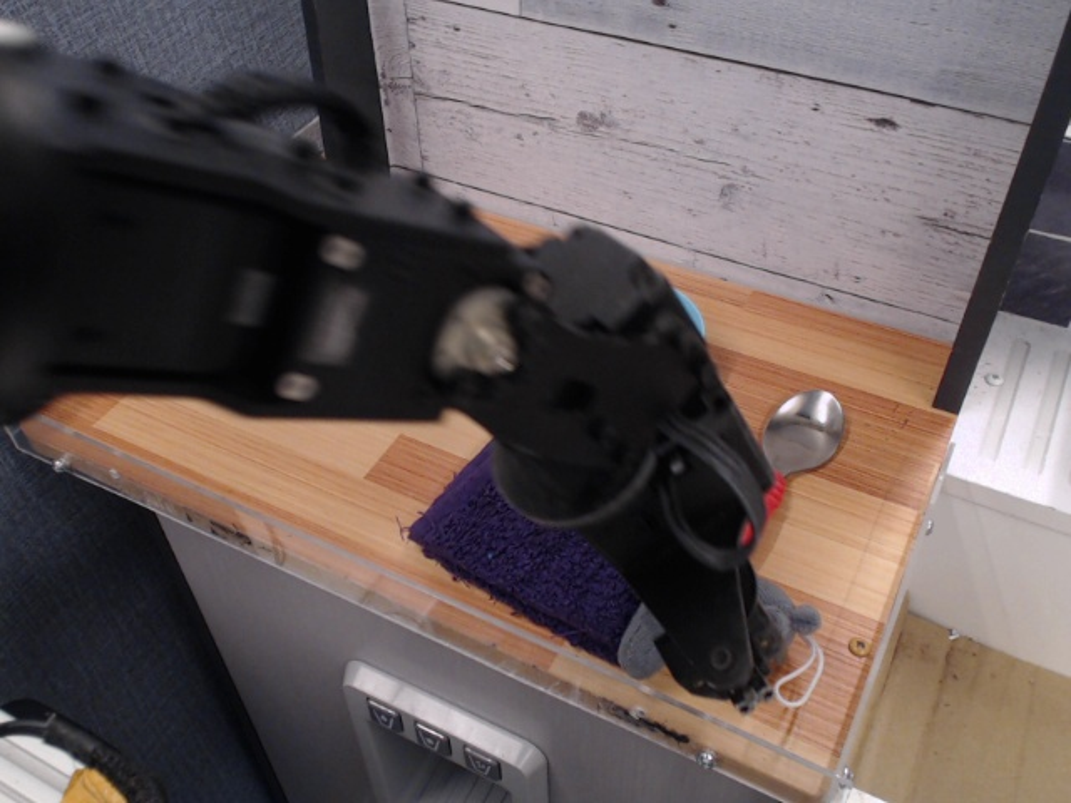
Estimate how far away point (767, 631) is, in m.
0.254
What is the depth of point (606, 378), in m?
0.191
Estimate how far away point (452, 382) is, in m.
0.168
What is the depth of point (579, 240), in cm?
21.4
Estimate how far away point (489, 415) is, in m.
0.176
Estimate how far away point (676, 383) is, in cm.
20.6
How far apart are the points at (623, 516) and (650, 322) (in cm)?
5.5
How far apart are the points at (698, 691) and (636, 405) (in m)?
0.096
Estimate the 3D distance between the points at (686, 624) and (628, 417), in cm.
7.2
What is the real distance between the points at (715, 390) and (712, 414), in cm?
0.5
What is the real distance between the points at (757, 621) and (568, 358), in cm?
11.1
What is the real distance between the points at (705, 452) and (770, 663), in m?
0.070
